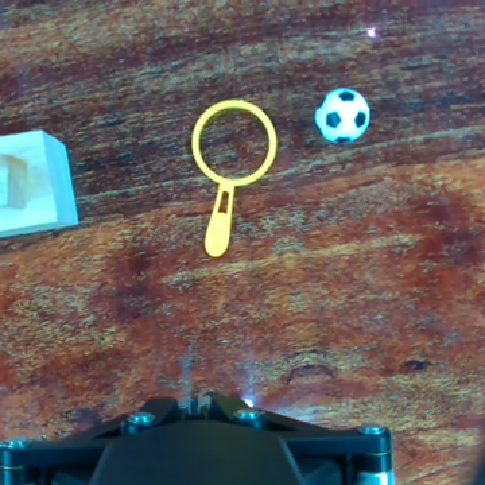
Planning a pinch grasp on the ball: how wide is it? Reply in plain English. 35 millimeters
What's the distance to the ball from the camera position? Reply in plain English. The camera is 387 millimeters from the ball.
Estimate depth: the pale wooden block. Reply in plain English. It's roughly 348 millimeters from the lens.
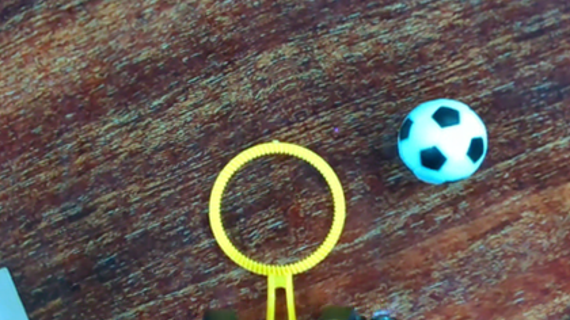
What's the distance to the ball from the camera position? Reply in plain English. The camera is 232 millimeters from the ball.
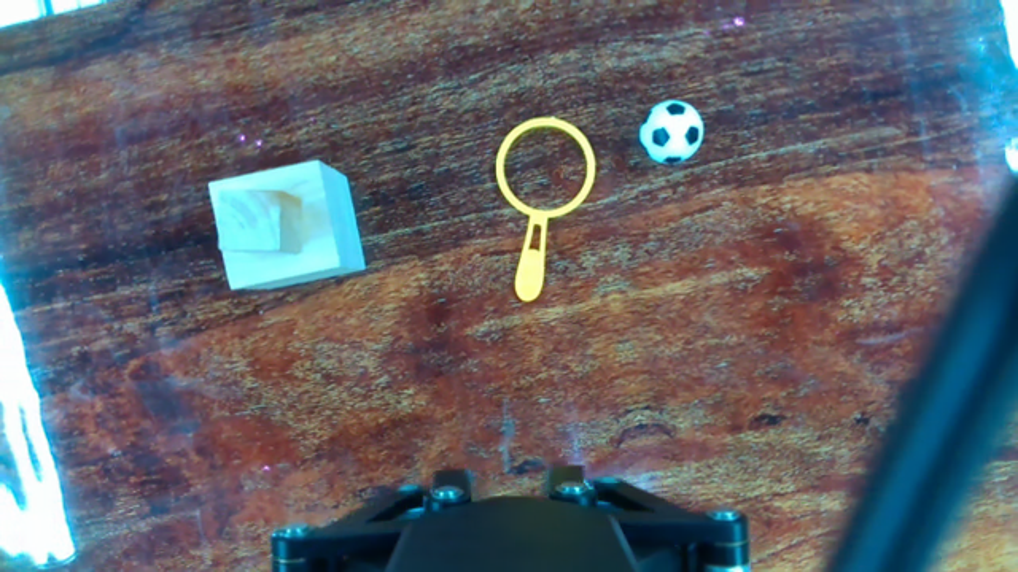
What's the distance to the pale wooden block from the camera position? Reply in plain English. The camera is 351 millimeters from the pale wooden block.
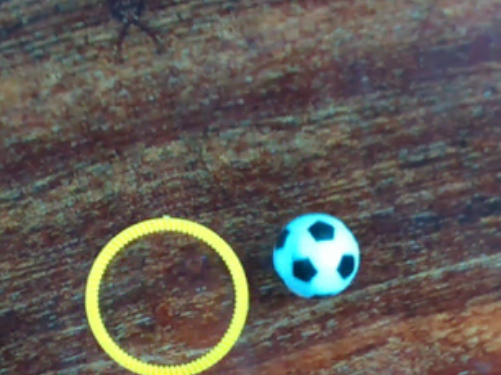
What's the distance to the black-and-white ball from the camera position? Reply in plain English. The camera is 294 millimeters from the black-and-white ball.
